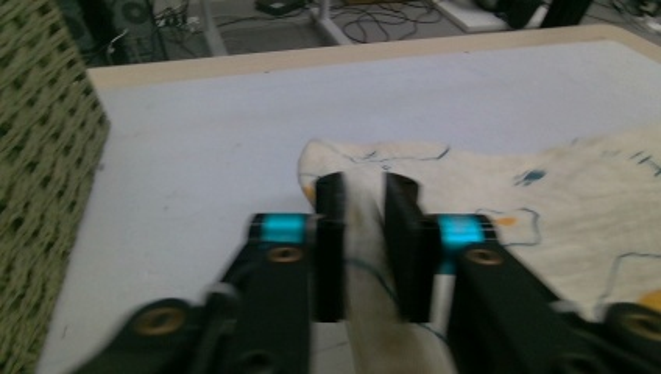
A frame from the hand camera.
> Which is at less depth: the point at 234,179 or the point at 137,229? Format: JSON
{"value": "point at 137,229"}
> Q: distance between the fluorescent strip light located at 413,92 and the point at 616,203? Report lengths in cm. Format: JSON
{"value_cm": null}
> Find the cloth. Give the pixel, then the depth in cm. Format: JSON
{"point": [499, 186], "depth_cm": 20.6}
